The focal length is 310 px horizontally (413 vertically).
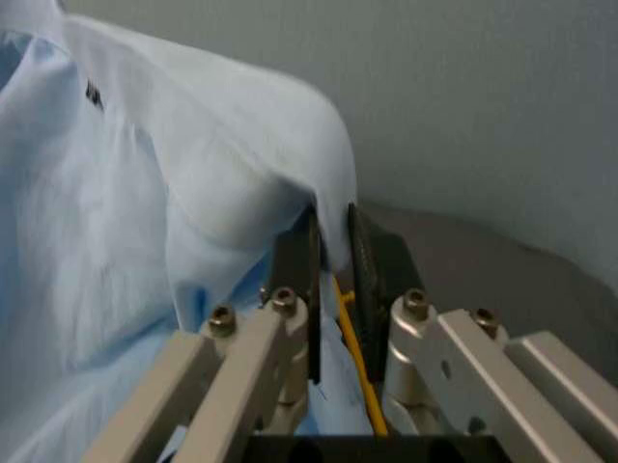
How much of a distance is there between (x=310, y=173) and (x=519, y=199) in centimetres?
37.0

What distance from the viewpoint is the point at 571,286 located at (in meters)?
0.344

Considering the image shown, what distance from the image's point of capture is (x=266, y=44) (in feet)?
1.314

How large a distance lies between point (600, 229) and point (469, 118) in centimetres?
18.0

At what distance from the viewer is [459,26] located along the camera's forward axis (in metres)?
0.314

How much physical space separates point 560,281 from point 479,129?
157 millimetres

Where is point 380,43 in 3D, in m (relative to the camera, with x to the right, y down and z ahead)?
(0.084, -0.159, 0.351)

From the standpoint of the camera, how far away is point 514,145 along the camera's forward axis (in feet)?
1.169

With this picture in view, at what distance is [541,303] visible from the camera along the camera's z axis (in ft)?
1.083

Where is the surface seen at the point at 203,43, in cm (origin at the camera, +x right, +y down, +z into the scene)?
(-14.2, -19.7, 43.3)

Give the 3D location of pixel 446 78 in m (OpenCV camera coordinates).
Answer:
(0.156, -0.128, 0.345)

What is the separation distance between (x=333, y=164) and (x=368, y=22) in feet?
0.863

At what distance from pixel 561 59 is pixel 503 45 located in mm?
53

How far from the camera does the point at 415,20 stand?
12.83 inches

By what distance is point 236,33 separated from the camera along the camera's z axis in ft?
1.337

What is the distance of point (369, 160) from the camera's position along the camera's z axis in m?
0.438

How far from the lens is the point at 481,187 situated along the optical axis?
1.308ft

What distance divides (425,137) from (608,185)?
0.648ft

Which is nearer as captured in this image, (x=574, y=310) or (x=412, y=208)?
(x=574, y=310)
